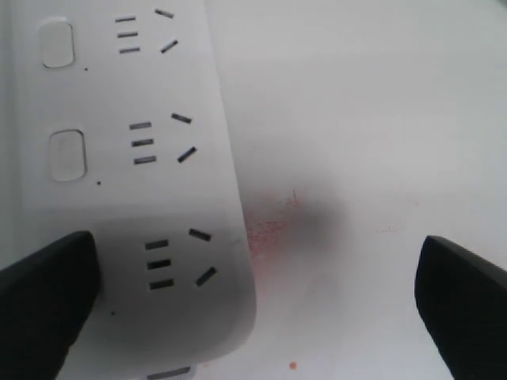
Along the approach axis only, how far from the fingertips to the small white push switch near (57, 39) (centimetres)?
4.4cm
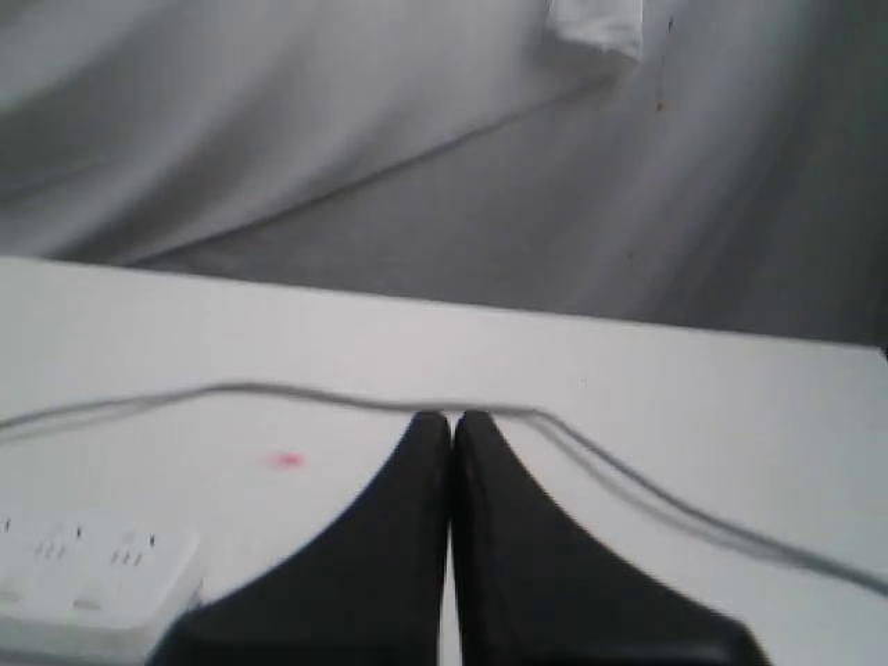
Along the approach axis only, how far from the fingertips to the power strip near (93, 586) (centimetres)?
17.4cm
